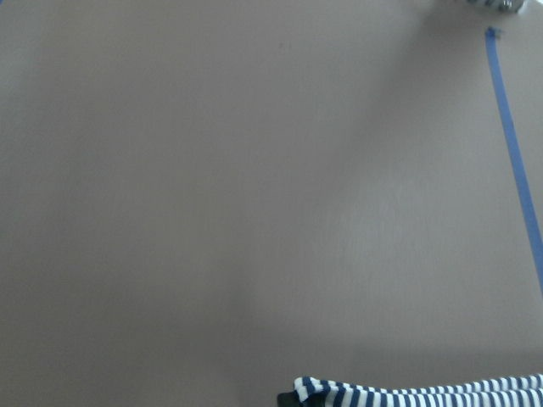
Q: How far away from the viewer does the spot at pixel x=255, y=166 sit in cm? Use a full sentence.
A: The camera sees the spot at pixel x=255, y=166 at a depth of 25.8 cm.
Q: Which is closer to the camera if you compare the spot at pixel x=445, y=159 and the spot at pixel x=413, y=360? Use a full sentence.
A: Checking the spot at pixel x=445, y=159 against the spot at pixel x=413, y=360, the one with less depth is the spot at pixel x=413, y=360.
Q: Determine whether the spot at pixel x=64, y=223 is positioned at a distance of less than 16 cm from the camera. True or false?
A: False.
